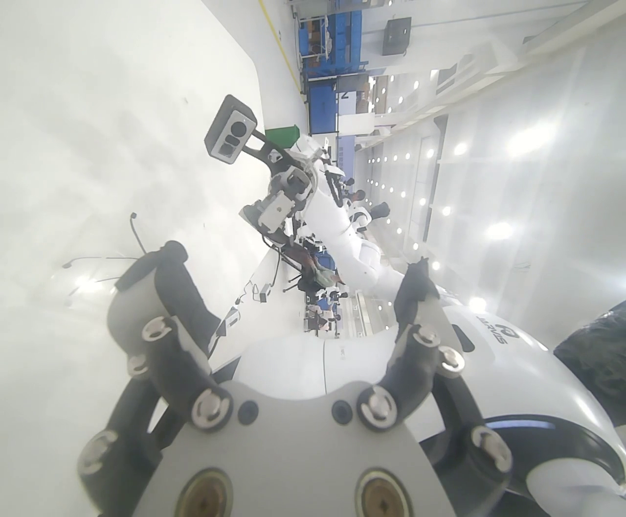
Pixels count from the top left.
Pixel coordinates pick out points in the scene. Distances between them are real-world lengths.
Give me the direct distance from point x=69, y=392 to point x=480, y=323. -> Roughly 1.9 feet in a straight line.
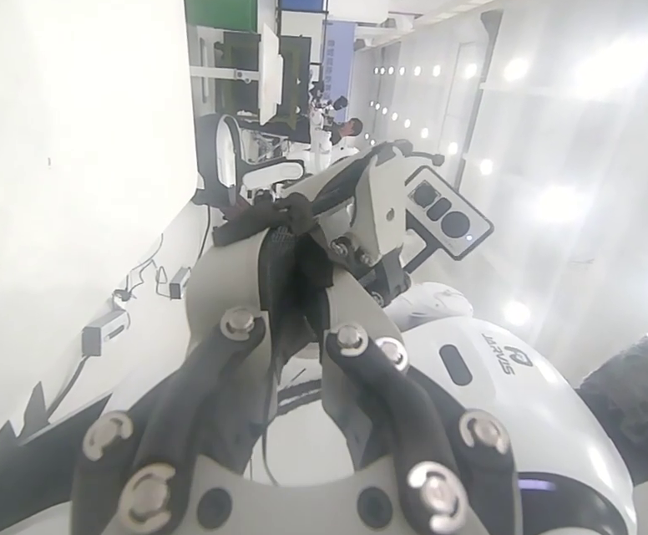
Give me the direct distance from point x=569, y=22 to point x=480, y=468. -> Roughly 20.5 feet in a straight line.
